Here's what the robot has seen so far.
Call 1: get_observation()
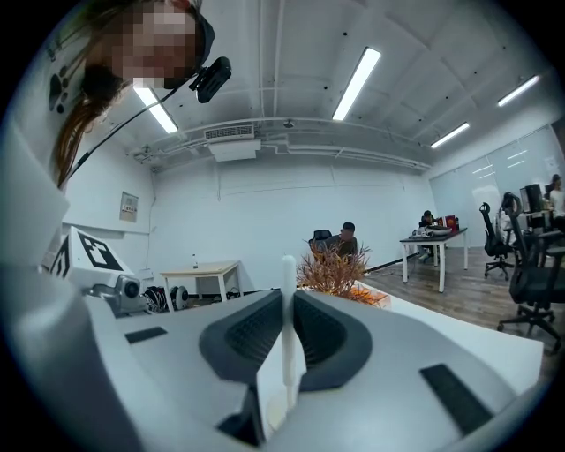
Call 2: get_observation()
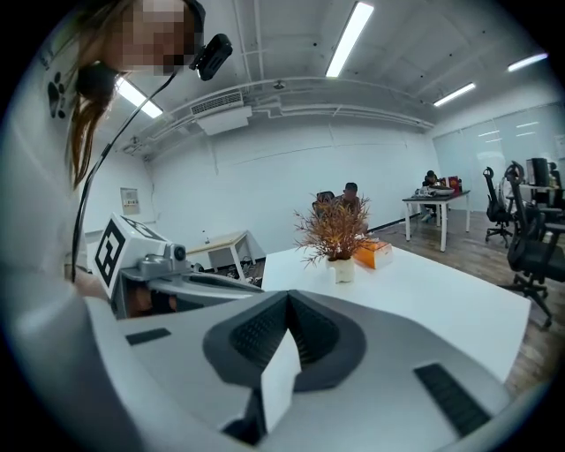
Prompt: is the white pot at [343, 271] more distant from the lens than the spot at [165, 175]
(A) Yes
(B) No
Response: B

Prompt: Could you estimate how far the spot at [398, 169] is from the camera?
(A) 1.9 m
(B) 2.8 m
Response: B

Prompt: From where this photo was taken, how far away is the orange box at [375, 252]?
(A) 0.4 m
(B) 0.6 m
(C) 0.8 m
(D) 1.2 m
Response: A

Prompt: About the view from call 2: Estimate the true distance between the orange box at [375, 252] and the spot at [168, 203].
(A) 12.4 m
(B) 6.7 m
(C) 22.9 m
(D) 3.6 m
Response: D

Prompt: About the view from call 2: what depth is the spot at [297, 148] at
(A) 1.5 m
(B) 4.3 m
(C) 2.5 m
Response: C

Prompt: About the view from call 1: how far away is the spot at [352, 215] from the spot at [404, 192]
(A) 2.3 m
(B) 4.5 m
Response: A

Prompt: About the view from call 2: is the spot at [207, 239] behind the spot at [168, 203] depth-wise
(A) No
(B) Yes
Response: A

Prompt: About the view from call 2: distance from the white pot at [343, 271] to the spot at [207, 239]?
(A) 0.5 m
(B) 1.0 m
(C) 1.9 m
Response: C

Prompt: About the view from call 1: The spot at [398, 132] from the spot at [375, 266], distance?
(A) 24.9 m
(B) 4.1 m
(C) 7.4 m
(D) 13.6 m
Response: B

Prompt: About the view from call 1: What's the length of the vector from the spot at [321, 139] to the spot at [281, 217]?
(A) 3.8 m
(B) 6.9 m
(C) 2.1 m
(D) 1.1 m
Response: C

